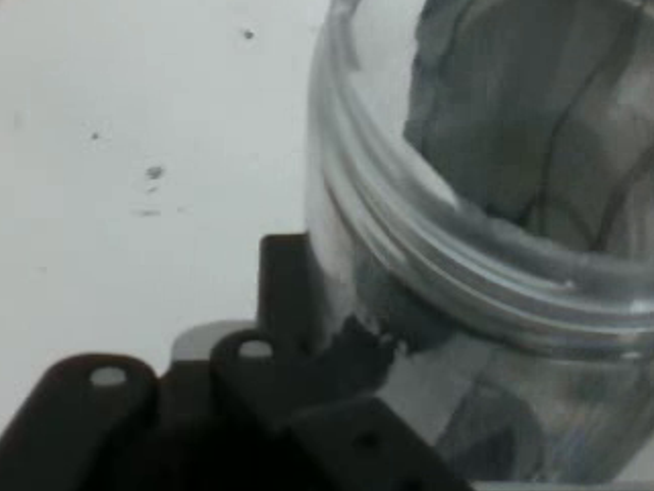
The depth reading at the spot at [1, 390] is 0.443 m.
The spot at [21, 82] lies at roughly 0.502 m from the camera.
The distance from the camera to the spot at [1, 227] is 0.470 m.
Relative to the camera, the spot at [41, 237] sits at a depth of 0.477 m.
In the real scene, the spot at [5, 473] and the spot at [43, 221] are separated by 0.369 m, point to point.
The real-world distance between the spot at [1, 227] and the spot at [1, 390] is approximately 0.065 m.
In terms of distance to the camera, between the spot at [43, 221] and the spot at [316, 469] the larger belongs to the spot at [43, 221].
